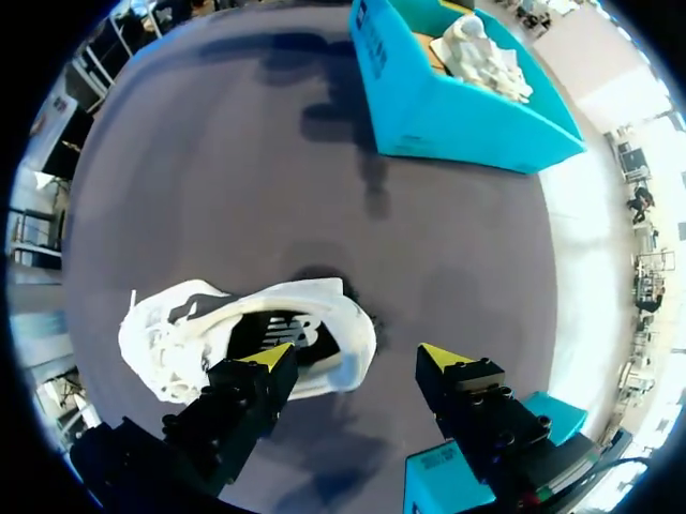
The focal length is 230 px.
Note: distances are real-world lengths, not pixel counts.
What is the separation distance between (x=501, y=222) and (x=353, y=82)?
0.967 feet

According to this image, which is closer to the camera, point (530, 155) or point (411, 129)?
point (411, 129)

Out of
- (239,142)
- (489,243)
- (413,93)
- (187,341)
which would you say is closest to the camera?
(187,341)

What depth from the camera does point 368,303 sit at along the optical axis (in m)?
0.234

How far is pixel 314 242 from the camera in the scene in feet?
0.749

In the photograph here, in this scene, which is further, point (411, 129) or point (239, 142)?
point (239, 142)

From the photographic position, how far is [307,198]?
0.229 m

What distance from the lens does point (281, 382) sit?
3.31 inches

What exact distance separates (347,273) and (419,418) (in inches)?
8.42

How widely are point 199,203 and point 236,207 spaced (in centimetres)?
5.0

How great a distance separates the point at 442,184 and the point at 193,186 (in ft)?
1.010

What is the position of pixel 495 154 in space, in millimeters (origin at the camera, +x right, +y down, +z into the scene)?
(186, -147, 238)

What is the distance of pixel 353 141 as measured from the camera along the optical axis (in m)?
0.243

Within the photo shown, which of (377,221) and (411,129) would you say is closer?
(411,129)

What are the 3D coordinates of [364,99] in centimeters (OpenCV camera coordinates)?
(0.9, -22.5, 25.0)

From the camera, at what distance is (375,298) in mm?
236

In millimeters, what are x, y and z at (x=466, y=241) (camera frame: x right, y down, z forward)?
(138, -28, 262)

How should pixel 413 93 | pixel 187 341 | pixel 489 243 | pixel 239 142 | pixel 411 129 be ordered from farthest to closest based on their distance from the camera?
1. pixel 489 243
2. pixel 239 142
3. pixel 411 129
4. pixel 413 93
5. pixel 187 341

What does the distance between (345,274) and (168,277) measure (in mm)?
211

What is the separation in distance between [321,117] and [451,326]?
12.03 inches

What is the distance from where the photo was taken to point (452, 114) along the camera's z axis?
160mm

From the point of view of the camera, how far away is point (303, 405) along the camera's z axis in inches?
8.46

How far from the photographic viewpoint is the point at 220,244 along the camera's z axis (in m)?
0.210
